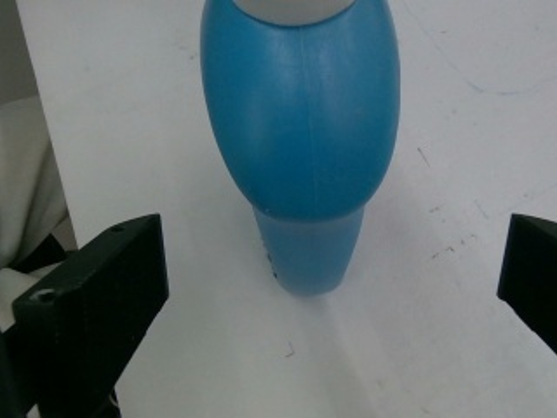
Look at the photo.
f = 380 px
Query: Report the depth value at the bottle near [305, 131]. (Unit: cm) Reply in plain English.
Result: The distance between the lens and the bottle near [305, 131] is 8.7 centimeters.
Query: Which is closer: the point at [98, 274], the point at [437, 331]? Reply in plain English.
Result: Comparing the point at [98, 274] and the point at [437, 331], the smaller distance from the camera belongs to the point at [98, 274].
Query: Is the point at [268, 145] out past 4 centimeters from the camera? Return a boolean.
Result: True
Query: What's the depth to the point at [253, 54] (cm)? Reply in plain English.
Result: Seen from the camera, the point at [253, 54] lies at a depth of 8.5 centimeters.
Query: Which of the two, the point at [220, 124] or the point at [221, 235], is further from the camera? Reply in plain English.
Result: Between the point at [221, 235] and the point at [220, 124], the one that lies farther from the camera is the point at [221, 235].
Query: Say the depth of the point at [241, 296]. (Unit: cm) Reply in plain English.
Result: The point at [241, 296] is at a depth of 23.5 centimeters.
